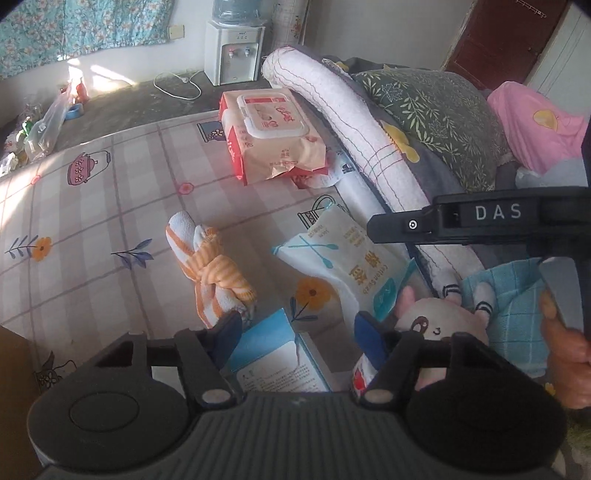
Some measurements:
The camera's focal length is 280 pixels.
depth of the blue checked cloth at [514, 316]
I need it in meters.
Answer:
Maybe 0.209 m.
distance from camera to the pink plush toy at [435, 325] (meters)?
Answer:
The pink plush toy at [435, 325] sits about 0.208 m away.
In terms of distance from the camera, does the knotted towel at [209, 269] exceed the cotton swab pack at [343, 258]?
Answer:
no
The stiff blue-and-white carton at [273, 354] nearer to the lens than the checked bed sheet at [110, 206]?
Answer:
yes
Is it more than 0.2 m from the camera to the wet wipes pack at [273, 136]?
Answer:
yes
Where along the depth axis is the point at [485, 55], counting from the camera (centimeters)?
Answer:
About 152.7 cm.
